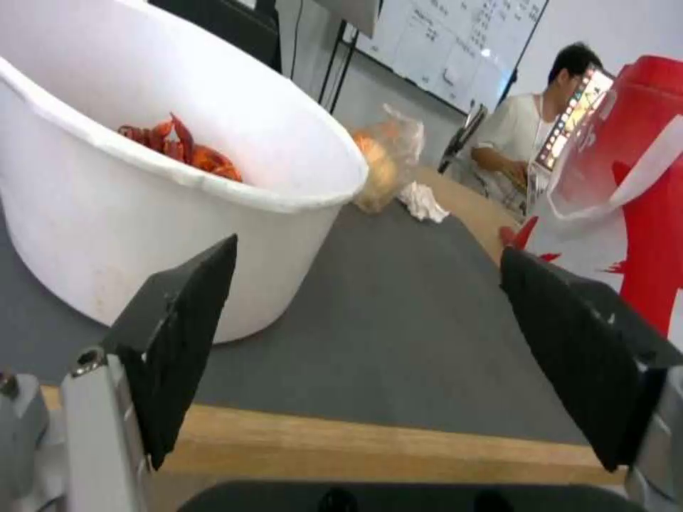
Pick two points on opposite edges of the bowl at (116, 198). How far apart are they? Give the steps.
Actual size: about 20.5 cm
Opposite edges: (57, 296), (215, 36)
Size in pixels = sqrt((215 - 57)^2 + (296 - 36)^2) = 304 px
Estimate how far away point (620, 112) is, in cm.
42.8
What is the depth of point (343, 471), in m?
0.218
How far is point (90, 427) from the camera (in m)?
0.063
